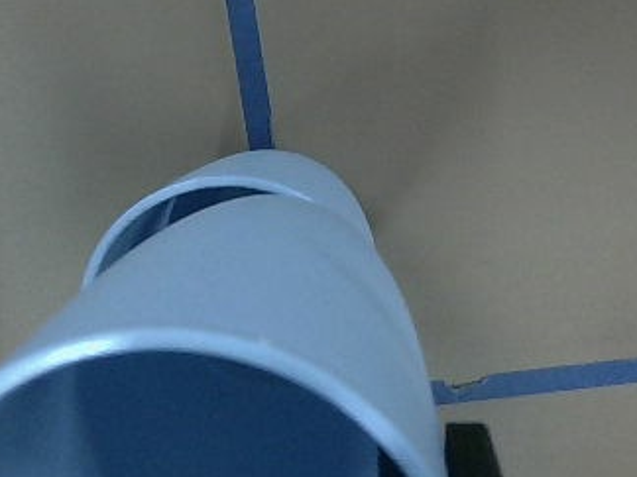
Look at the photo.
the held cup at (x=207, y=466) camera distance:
20.5 centimeters
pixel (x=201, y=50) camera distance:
32.4 centimeters
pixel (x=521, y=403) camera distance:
34.6 centimeters
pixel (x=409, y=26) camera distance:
31.3 centimeters
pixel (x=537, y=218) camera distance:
32.7 centimeters
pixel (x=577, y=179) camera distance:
32.2 centimeters
